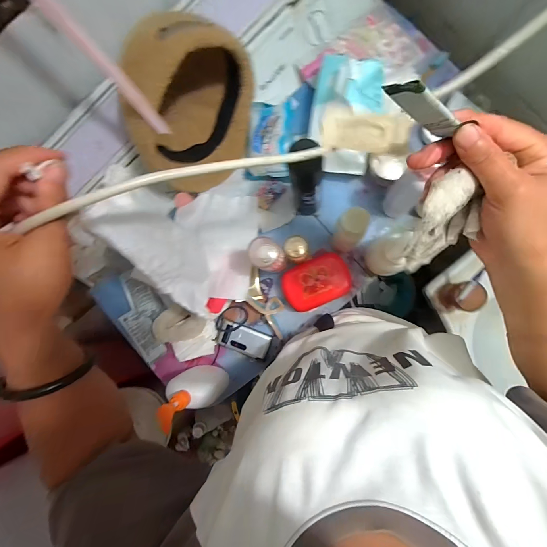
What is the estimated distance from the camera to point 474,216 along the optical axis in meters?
0.225

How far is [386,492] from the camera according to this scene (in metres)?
0.174

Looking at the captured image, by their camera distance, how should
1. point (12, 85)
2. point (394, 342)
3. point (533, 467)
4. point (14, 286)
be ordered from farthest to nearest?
point (12, 85) → point (394, 342) → point (14, 286) → point (533, 467)

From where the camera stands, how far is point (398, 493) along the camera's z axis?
17.1cm

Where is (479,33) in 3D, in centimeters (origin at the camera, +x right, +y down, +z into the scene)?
(39.9, -45.8, 56.1)

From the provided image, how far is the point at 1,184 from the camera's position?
185 mm

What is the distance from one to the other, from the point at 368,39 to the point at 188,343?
0.670m

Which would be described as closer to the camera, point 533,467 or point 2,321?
point 533,467

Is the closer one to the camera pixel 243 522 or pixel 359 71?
pixel 243 522

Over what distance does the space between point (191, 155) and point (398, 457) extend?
582 millimetres

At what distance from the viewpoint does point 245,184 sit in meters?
0.560

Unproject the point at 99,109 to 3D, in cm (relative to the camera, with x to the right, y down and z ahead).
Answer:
(-28.1, -26.3, 49.4)

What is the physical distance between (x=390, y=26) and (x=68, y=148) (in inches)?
23.57

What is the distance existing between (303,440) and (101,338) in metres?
0.875

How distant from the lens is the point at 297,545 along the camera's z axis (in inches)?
6.67

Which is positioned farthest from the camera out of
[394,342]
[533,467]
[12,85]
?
[12,85]

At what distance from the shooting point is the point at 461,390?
0.723ft

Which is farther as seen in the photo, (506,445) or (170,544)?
(170,544)

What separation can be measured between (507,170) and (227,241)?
0.420 m

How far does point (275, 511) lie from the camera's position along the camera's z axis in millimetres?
186

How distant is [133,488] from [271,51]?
702mm

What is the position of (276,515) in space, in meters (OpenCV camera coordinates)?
(0.002, 0.166, 0.184)

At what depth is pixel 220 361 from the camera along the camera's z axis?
1.881 ft
